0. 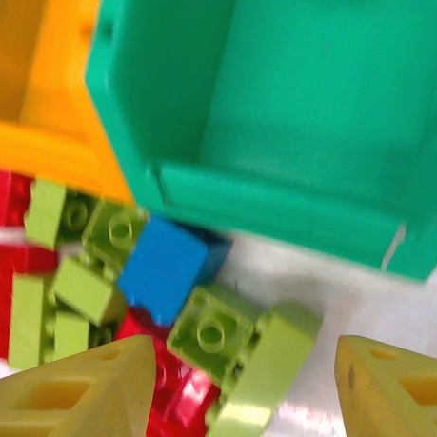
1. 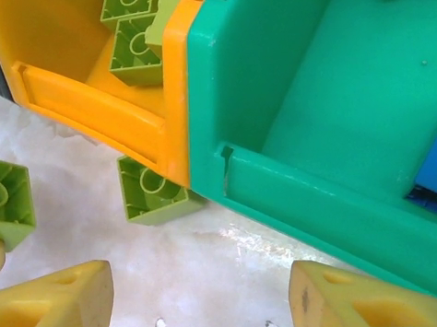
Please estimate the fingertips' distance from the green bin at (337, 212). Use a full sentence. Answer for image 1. The green bin at (337, 212) is located 4.6 cm from the end effector's fingertips.
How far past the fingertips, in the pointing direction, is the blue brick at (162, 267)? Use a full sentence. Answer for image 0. Counting only the direction the gripper points, the blue brick at (162, 267) is ahead of the jaw tips by 7.0 cm.
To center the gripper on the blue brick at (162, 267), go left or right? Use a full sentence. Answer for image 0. Measured against the claw, the blue brick at (162, 267) lies left.
